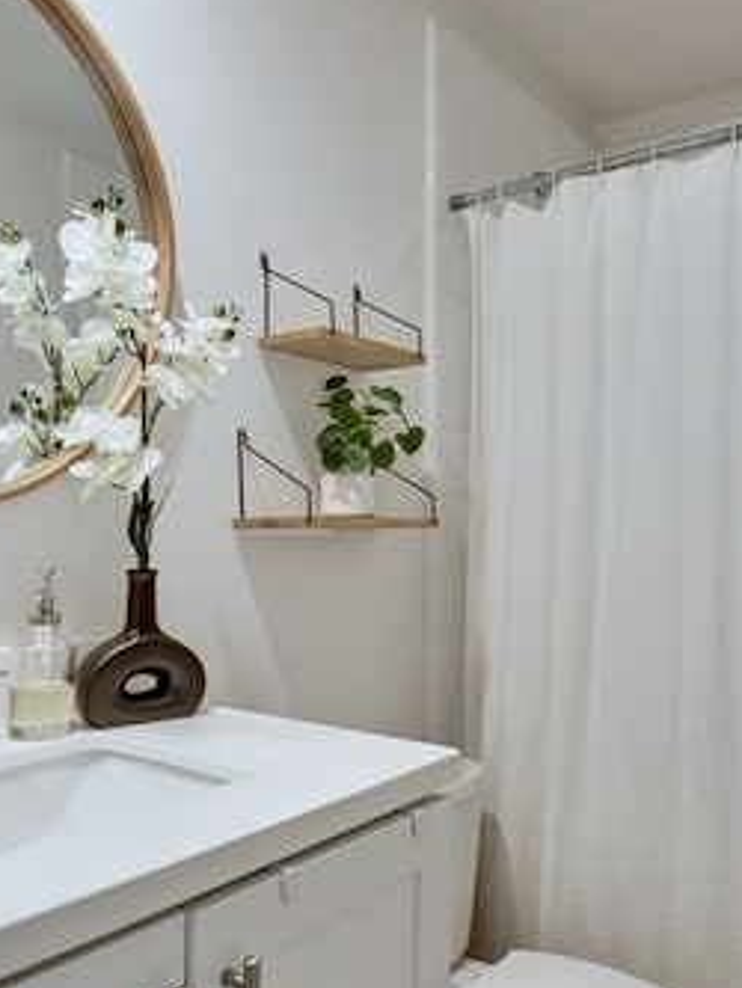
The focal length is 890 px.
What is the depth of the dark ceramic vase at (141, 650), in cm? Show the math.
Opposite edges: (138, 568), (138, 724)
Real size ≈ 20.6 cm
Size in the image = 724 − 568 = 156 px
Distance from the camera = focal length × real size ÷ size in the image = 890 × 20.6 ÷ 156 = 117.5 cm
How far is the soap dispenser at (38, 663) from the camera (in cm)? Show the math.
Opposite edges: (43, 568), (43, 739)
Real size ≈ 21.4 cm
Size in the image = 739 − 568 = 171 px
Distance from the camera = focal length × real size ÷ size in the image = 890 × 21.4 ÷ 171 = 111.4 cm
